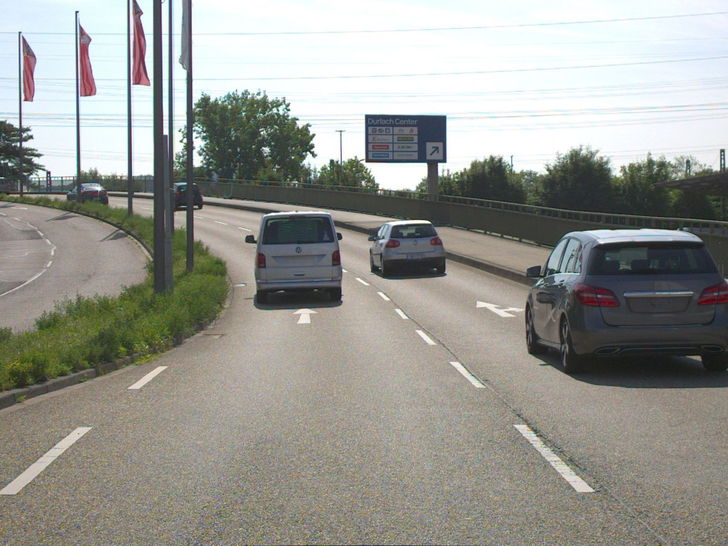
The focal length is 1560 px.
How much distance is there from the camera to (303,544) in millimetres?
7445

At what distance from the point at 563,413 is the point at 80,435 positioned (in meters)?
3.83

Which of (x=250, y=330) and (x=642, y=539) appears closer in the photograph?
(x=642, y=539)

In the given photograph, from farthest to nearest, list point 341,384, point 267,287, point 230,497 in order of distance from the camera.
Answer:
point 267,287, point 341,384, point 230,497

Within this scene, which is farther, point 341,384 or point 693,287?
point 693,287

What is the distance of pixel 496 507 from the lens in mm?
8456

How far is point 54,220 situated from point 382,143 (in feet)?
48.3

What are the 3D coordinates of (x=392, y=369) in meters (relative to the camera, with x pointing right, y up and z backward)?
(0.29, -0.97, -15.84)

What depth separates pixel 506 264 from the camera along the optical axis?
40085 millimetres

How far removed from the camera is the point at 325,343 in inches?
757

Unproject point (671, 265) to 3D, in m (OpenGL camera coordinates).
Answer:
(3.04, 0.08, -15.44)

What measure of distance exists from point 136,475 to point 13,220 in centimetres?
6083

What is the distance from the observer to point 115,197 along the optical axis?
79.3 m

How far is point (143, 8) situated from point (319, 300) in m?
47.8

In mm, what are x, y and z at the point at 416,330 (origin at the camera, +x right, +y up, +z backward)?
(729, -786, -21617)

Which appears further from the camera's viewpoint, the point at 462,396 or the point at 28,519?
the point at 462,396

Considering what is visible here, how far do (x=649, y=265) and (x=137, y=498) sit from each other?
8.04m

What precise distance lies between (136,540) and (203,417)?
175 inches

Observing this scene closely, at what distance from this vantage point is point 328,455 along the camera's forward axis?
1026cm

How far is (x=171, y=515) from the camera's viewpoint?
8226 millimetres

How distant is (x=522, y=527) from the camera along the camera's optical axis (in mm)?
7988

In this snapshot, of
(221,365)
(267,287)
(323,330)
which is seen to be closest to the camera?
(221,365)

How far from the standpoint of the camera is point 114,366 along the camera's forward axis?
16310 mm
